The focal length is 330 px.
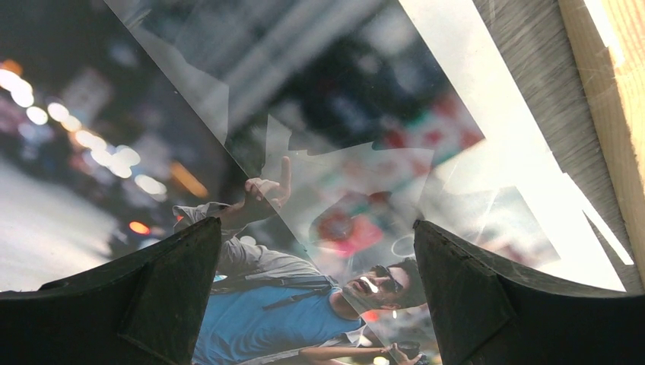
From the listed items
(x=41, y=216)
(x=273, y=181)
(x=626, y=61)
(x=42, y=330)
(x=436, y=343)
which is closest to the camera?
(x=42, y=330)

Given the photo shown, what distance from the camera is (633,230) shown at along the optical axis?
0.144 metres

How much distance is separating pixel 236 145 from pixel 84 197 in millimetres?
83

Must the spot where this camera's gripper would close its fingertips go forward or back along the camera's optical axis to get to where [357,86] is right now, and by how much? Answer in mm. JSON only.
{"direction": "back", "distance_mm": 35}

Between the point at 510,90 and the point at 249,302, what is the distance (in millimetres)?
169

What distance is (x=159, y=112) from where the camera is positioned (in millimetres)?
126

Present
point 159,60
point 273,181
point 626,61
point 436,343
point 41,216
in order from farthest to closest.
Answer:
point 436,343 → point 41,216 → point 273,181 → point 159,60 → point 626,61

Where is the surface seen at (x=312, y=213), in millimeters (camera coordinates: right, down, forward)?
(-4, 13, 150)

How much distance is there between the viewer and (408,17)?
0.101m

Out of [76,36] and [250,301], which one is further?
[250,301]

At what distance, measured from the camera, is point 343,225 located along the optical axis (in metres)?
0.153

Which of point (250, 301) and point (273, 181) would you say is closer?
point (273, 181)

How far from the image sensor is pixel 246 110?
0.123 m

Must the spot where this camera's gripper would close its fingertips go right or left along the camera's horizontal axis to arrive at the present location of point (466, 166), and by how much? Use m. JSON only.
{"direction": "right", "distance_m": 0.060}

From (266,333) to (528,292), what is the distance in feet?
0.593

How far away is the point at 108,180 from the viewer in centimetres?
14.7

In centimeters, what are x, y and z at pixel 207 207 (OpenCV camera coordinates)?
(-5.3, 1.0, 15.2)

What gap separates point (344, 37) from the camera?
0.347 feet

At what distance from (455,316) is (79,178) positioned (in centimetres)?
16.4

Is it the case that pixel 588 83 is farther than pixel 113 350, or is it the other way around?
pixel 588 83

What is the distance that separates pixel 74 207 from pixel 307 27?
140mm

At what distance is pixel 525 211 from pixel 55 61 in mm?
193

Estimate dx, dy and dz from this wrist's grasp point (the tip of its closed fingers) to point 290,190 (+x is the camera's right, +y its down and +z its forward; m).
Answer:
(-0.012, -0.015, -0.006)

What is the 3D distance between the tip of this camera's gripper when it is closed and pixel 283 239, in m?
0.022

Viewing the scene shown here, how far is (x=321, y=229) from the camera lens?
15.6cm

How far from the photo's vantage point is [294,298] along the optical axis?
18.9cm

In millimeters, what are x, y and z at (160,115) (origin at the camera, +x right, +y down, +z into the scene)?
(-63, -27, 127)
